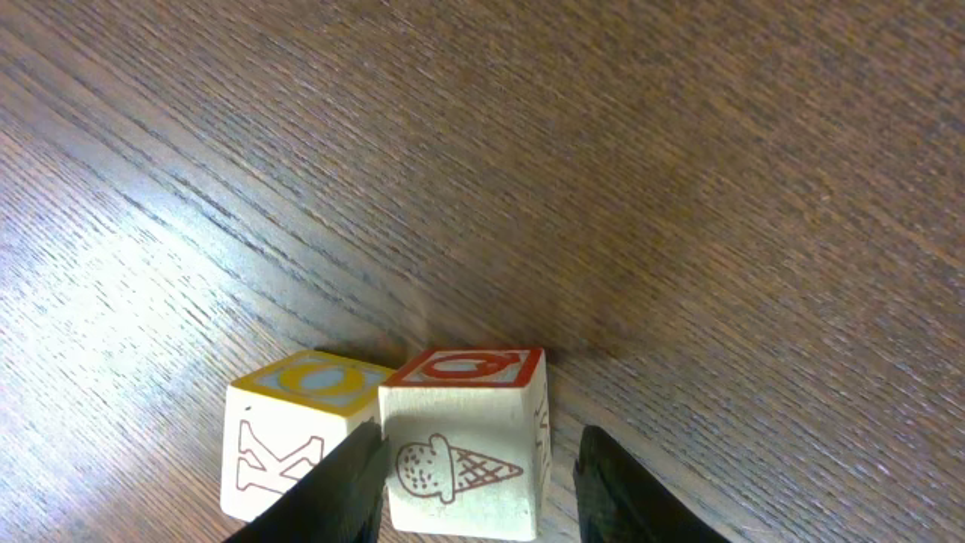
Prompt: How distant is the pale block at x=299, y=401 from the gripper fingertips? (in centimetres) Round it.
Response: 4

